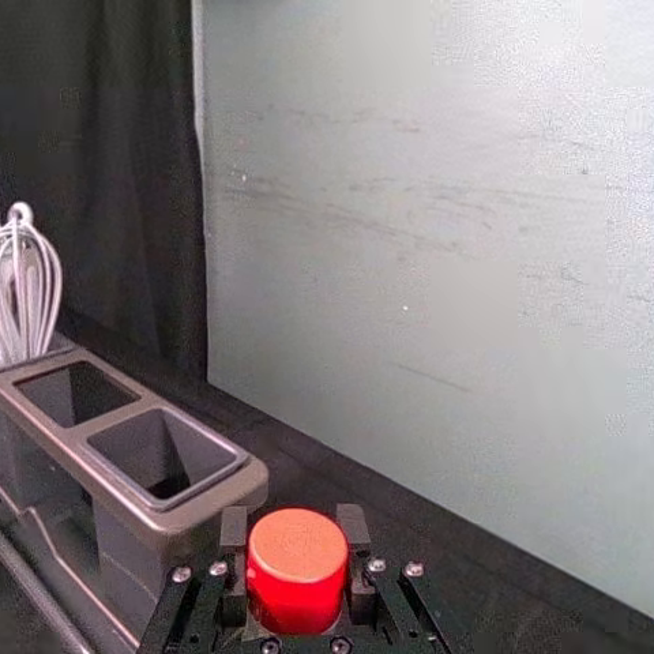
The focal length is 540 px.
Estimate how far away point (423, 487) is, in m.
0.824
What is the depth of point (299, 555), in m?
0.139
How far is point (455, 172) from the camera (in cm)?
65.9
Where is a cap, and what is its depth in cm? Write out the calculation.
Position in the image: (297, 564)
Endpoints: (245, 571), (348, 571)
Size in the image = 348 − 245 = 103 px
True size ≈ 2.6 cm
Depth = focal length × true size ÷ size in the image = 540 × 2.6 ÷ 103 = 13.6 cm
